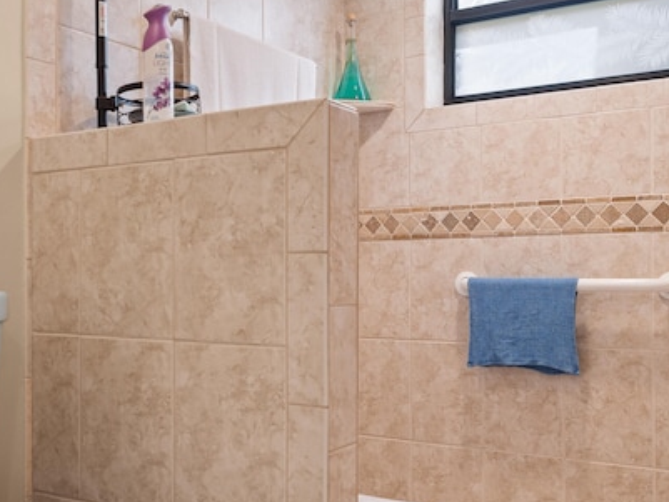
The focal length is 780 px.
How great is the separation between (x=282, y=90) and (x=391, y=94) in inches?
22.2

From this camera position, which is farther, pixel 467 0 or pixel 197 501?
pixel 467 0

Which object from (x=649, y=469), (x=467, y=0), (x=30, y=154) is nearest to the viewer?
(x=30, y=154)

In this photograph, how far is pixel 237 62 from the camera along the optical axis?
194 cm

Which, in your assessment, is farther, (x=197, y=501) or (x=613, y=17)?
(x=613, y=17)

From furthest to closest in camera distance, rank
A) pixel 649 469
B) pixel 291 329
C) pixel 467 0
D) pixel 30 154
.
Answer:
1. pixel 467 0
2. pixel 649 469
3. pixel 30 154
4. pixel 291 329

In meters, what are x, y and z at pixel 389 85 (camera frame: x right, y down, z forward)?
(0.18, -0.53, 2.55)

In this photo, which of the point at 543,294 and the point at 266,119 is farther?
the point at 543,294

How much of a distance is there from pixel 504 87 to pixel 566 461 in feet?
3.80

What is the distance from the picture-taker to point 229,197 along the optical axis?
4.46 feet

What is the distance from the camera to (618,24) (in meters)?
2.35

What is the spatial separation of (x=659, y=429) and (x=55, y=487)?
4.98ft

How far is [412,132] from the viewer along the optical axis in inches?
97.9

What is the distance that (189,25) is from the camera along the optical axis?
183 cm

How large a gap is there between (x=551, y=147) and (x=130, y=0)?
47.7 inches

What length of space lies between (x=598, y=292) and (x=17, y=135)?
1519mm

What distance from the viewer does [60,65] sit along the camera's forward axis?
5.56 ft

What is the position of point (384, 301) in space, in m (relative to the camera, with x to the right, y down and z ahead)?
(0.16, 0.16, 2.50)

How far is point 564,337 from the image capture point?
6.87 ft

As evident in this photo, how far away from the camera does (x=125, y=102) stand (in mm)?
1672

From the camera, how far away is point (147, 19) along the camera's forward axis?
66.5 inches

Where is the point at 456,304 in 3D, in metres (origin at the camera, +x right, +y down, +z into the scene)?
(0.37, 0.16, 2.36)

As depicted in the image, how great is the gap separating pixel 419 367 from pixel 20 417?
1224 mm
